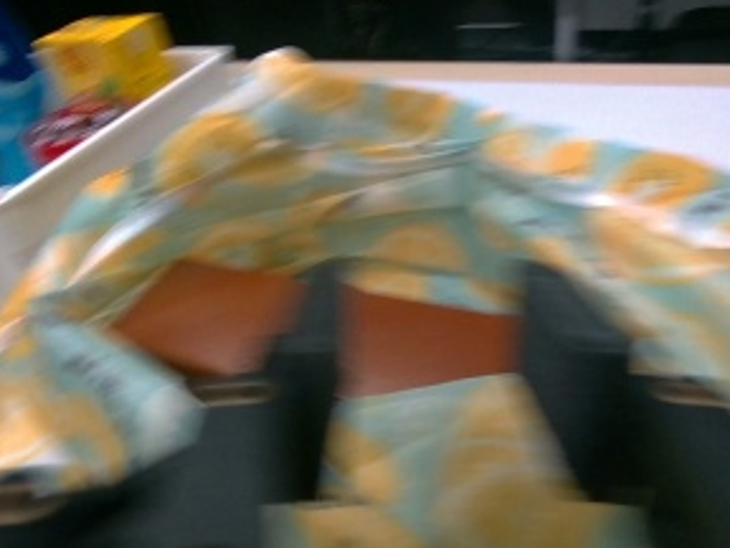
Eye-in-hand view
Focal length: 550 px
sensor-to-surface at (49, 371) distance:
18 cm
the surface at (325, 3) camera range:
159 cm
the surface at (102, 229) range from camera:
22 cm
